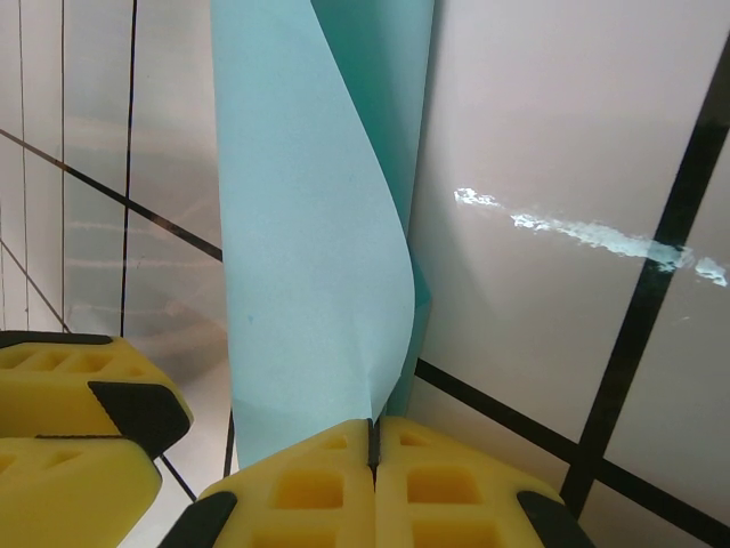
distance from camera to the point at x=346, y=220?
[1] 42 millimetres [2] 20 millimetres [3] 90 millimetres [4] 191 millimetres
[3]
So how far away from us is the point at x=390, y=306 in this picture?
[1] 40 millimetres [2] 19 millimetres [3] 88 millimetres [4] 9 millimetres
[3]
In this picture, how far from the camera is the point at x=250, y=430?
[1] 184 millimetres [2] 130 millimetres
[2]
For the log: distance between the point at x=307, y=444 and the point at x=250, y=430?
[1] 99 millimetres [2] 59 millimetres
[2]
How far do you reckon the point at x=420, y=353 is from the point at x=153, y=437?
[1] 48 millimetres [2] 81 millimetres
[2]
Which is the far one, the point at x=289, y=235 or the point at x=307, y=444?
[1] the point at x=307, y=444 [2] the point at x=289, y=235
[2]
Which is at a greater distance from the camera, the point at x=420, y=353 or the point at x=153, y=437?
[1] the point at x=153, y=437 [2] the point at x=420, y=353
[1]
